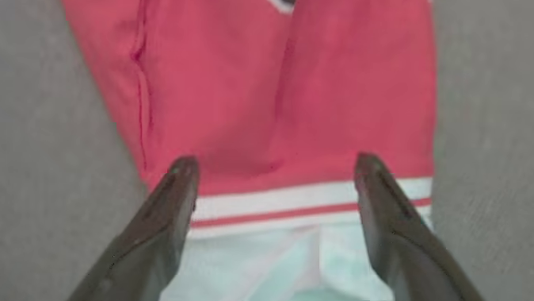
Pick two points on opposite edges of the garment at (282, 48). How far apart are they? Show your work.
Physical size ≈ 14.9 cm
Edges: (105, 99), (433, 6)
Apparent size = √((433 − 105)² + (99 − 6)²) = 341 px
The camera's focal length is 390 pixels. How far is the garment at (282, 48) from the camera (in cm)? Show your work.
Distance from the camera = focal length × physical size ÷ apparent size = 390 × 14.9 ÷ 341 = 17.0 cm
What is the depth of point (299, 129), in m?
0.169
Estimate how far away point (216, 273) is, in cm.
16.4
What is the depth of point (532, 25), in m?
0.219
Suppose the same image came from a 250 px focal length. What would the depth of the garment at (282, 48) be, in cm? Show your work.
Distance from the camera = focal length × physical size ÷ apparent size = 250 × 14.9 ÷ 341 = 10.9 cm
